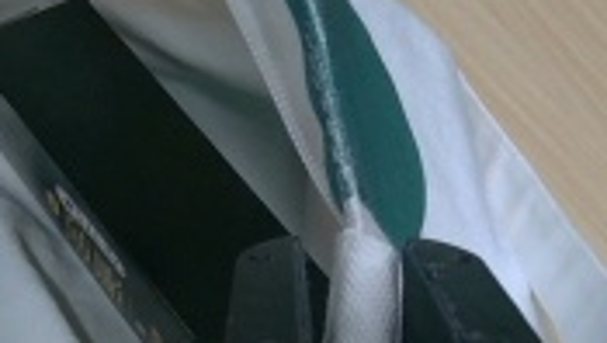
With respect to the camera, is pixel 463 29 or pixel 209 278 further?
pixel 463 29

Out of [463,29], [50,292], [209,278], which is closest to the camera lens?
[209,278]

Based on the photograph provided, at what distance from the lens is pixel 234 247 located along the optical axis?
235 millimetres

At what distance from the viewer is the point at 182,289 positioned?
22.3 centimetres

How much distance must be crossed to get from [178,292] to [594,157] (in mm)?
244

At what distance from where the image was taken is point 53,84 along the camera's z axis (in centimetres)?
25.7

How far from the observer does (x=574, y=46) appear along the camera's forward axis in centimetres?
42.4

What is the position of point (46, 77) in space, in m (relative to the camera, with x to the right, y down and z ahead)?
(-0.087, -0.031, 0.258)

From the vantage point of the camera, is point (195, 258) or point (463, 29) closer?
point (195, 258)

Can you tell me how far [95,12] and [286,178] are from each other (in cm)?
9.2

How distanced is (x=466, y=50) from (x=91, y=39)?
0.680 feet

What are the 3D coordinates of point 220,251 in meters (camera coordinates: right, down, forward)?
(-0.026, 0.025, 0.233)

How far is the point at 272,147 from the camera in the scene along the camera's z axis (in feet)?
0.951

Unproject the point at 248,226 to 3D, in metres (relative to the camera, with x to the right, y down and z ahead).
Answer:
(-0.018, 0.018, 0.240)

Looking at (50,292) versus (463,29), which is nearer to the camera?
(50,292)

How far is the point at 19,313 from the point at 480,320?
0.198 meters

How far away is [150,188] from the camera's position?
0.241m

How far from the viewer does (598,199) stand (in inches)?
14.37

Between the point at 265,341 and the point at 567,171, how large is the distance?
1.051ft

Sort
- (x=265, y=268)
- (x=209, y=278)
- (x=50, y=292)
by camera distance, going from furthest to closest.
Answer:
1. (x=50, y=292)
2. (x=209, y=278)
3. (x=265, y=268)

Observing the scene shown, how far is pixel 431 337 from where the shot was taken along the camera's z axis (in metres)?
0.085

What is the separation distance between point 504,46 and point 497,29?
13mm

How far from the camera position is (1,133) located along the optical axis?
276 mm
